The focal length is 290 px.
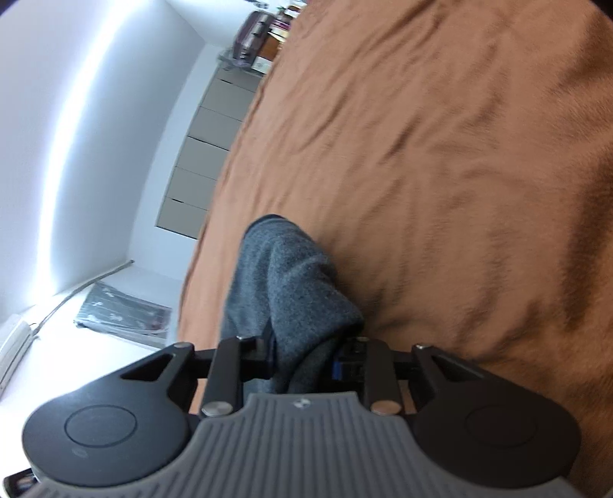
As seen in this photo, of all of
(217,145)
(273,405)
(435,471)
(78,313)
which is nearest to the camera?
(435,471)

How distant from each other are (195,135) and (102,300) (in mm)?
2457

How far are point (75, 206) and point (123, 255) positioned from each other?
1.57 meters

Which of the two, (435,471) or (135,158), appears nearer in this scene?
(435,471)

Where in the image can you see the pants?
(290, 283)

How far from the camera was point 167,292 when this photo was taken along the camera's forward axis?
3735 millimetres

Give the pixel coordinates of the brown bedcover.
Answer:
[421,172]

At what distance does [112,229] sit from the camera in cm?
316.1

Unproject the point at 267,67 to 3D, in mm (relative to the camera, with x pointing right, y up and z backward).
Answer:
(-361, 1655, -2067)

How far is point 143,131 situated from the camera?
9.283ft

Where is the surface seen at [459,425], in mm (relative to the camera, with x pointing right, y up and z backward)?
(34, -38, -49)

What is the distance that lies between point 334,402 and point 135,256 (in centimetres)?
467.3

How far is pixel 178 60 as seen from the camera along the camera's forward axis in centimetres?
258.5

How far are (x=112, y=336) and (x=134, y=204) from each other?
6.374 ft

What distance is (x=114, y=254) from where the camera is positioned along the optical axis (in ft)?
11.35

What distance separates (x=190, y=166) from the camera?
3.50 m

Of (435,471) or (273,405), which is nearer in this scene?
(435,471)

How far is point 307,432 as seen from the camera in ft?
0.17

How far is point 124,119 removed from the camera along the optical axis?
2380 mm
